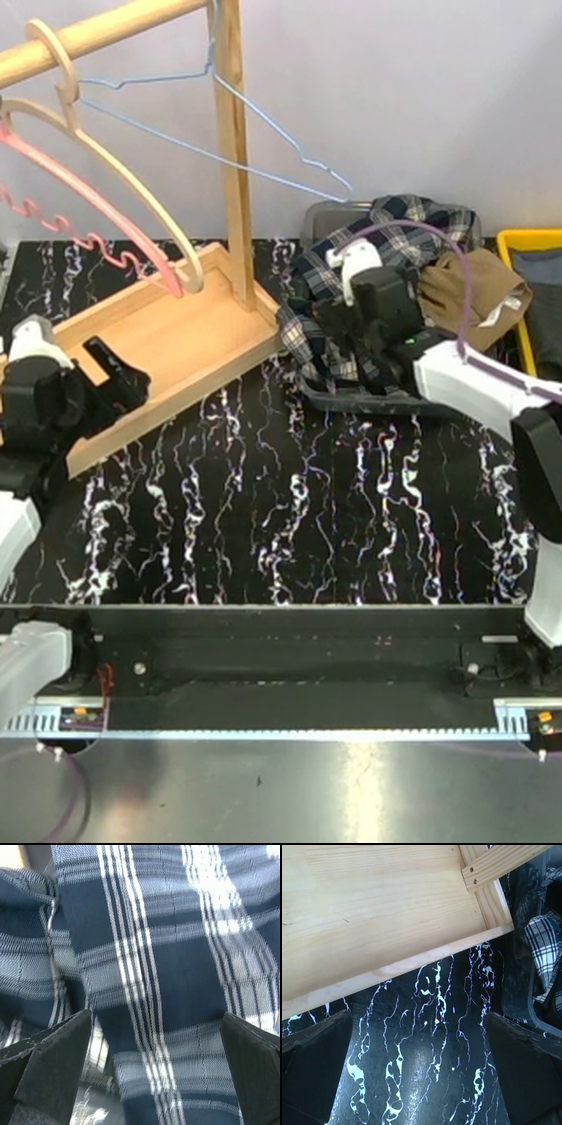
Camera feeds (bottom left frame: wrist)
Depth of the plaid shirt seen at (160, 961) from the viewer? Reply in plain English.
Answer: About 0.147 m.
